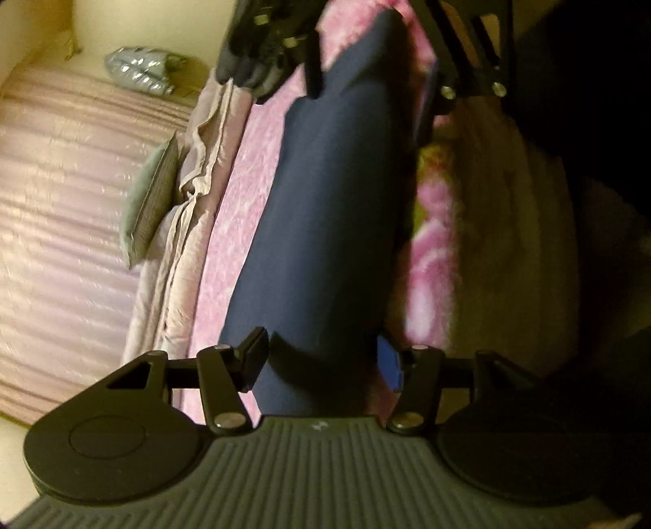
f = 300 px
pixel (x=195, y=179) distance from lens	0.84 meters
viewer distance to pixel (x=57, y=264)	1.43 meters
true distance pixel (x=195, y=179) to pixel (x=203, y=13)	1.64 meters
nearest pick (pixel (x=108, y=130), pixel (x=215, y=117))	Pixel (x=215, y=117)
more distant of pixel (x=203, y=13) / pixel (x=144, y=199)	Pixel (x=203, y=13)
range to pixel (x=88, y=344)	1.50 meters
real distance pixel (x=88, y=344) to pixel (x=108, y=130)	1.48 meters
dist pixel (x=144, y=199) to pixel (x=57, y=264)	1.32 meters
